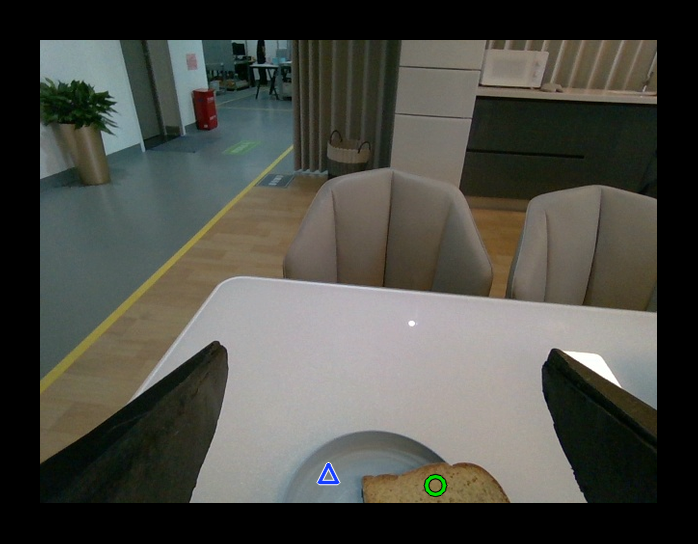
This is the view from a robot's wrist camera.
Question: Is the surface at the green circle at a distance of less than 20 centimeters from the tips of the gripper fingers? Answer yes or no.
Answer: No.

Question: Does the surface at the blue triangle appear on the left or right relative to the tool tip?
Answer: From what I can see, left.

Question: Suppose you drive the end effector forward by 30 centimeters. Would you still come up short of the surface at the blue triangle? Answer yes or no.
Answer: No.

